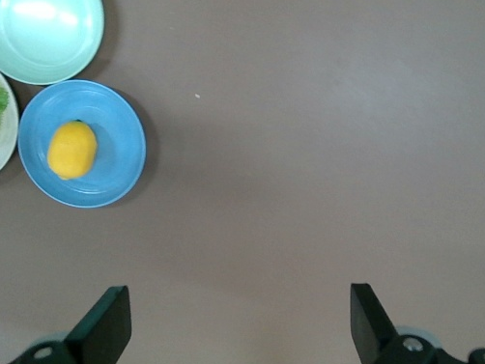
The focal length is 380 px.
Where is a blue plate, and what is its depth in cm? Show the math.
Location: (90, 102)
Opposite edges: (18, 143), (145, 143)
Size in pixels = 145 - 18 = 127 px
Real size ≈ 19.5 cm
Depth = focal length × real size / size in pixels = 380 × 19.5 / 127 = 58.3 cm
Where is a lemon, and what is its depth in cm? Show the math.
Location: (72, 148)
Opposite edges: (66, 178), (78, 121)
Size in pixels = √((78 - 66)² + (178 - 121)²) = 58 px
Real size ≈ 8.8 cm
Depth = focal length × real size / size in pixels = 380 × 8.8 / 58 = 57.7 cm
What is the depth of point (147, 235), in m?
0.62
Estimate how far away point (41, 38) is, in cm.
56.2
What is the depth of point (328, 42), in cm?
55.5
